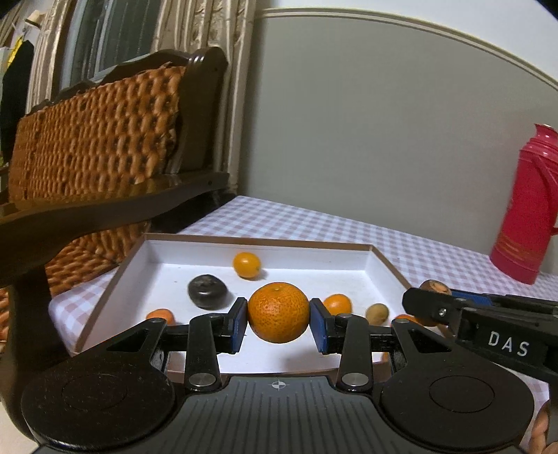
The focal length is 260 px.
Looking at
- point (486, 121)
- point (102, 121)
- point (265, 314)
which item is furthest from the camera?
point (102, 121)

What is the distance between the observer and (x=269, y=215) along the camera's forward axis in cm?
57.5

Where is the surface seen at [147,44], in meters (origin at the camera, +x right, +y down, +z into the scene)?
(-0.566, -0.846, 0.777)

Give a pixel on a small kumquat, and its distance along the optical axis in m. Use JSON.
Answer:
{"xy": [247, 264], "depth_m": 0.321}

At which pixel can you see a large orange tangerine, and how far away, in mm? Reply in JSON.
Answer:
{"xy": [278, 312], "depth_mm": 133}

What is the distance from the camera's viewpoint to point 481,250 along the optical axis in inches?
21.33

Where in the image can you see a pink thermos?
[527, 206]

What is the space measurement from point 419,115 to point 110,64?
4.392 feet

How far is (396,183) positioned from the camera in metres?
0.58

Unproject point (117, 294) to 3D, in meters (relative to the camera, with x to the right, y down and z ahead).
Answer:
(-0.162, 0.054, 0.221)

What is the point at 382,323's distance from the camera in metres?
0.26

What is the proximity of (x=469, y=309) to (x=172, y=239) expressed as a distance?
1.082 ft

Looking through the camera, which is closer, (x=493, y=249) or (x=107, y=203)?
(x=107, y=203)

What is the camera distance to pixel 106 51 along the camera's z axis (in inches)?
32.82

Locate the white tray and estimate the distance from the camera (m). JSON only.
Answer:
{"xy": [167, 251], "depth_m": 0.331}

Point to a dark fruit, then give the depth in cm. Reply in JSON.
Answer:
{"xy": [206, 291], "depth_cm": 26.1}

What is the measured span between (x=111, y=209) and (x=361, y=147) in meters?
0.55

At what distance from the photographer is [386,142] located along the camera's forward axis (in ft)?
1.83

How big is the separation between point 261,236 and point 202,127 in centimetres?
32.8

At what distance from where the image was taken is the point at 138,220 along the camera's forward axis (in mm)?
392

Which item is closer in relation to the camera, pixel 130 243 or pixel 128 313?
pixel 128 313

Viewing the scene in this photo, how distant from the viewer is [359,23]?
46.3 centimetres

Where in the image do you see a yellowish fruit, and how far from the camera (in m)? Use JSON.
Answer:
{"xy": [377, 313], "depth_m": 0.261}
